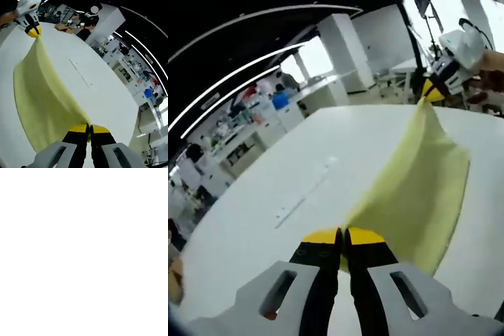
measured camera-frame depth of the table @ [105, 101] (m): 0.43
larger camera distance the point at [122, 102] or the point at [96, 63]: point at [96, 63]
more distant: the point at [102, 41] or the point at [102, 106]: point at [102, 41]
